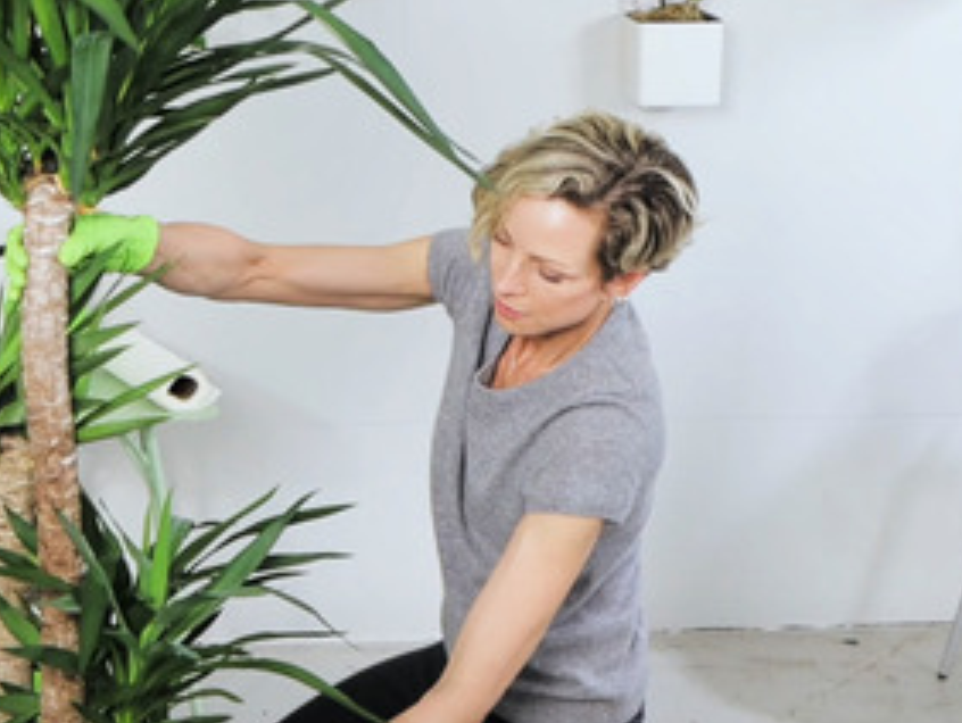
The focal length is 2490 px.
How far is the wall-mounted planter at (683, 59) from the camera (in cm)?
358.6
